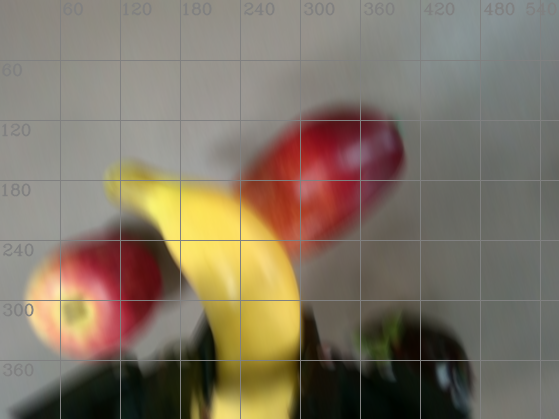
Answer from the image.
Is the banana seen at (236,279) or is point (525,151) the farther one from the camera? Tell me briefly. The farther one is point (525,151).
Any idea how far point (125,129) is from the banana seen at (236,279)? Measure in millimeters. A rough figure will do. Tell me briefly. The distance is about 161 mm.
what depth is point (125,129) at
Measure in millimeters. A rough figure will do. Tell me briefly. Looks like 230 mm.
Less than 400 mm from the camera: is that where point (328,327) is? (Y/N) Y
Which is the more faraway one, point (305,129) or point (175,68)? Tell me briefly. point (175,68)
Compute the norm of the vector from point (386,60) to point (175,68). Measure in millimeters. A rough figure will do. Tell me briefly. ~135 mm
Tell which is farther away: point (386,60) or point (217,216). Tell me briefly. Point (386,60) is the more distant one.
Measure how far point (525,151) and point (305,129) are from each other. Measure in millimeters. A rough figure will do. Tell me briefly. Just about 150 mm.
